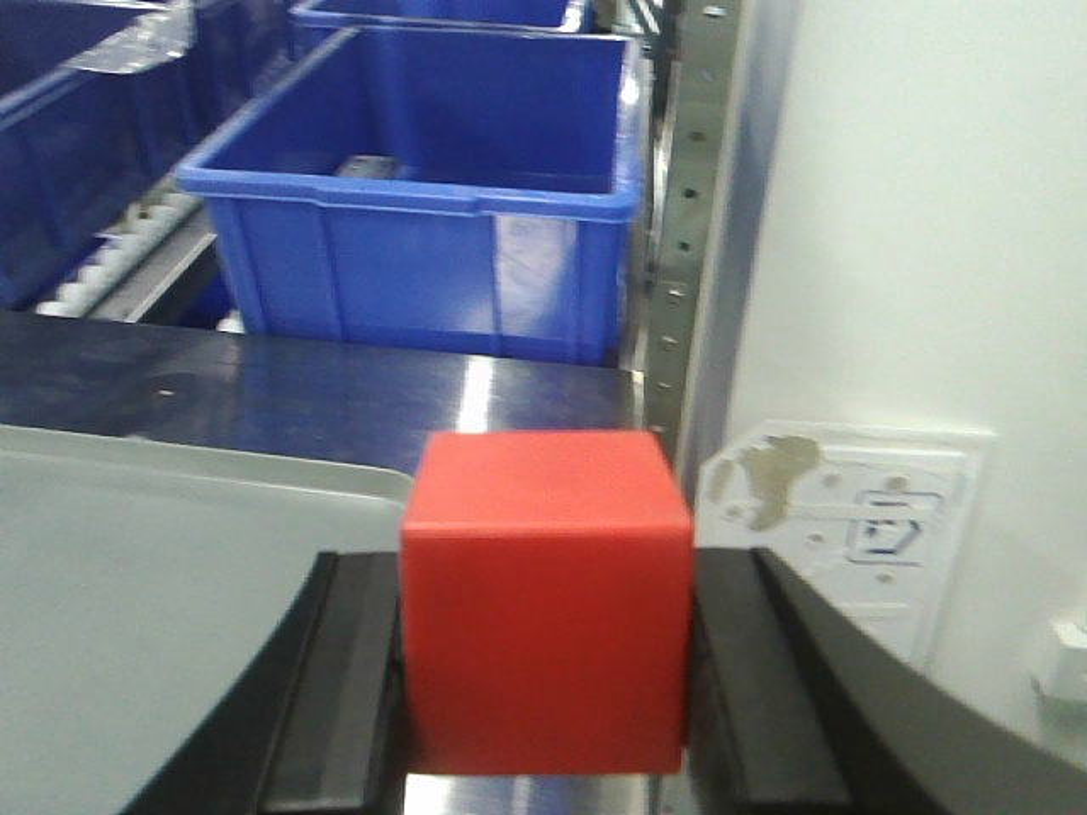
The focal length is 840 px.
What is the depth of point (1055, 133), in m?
0.76
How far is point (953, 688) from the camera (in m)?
1.07
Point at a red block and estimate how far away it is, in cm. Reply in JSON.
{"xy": [547, 595], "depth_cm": 9.4}
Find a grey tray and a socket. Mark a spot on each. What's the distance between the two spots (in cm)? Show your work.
Grey tray: at (138, 595), depth ≈ 42.9 cm
Socket: at (850, 511), depth ≈ 95.0 cm
Offset across the image ≈ 55.1 cm
Depth offset = 95.0 - 42.9 = 52.1 cm
Distance = sqrt(offset across the image^2 + depth offset^2) = sqrt(55.1^2 + 52.1^2) = 75.8 cm
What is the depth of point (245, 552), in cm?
46.0
